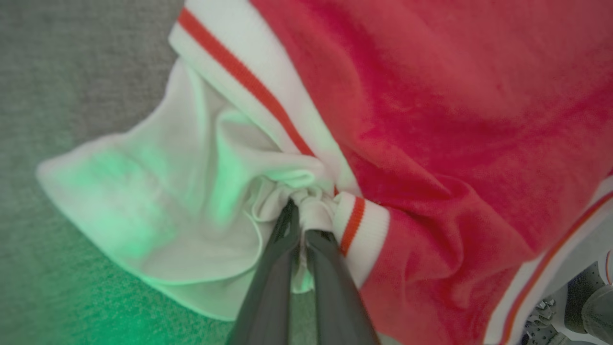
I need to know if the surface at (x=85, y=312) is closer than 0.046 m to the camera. no
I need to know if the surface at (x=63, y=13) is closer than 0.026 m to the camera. no
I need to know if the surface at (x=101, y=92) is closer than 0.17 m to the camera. yes
